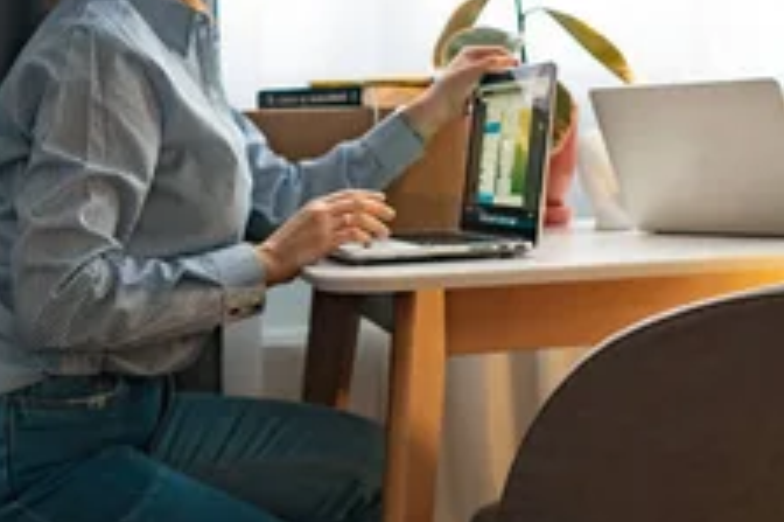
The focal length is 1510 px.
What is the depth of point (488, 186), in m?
1.79
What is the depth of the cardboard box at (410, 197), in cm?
204.1
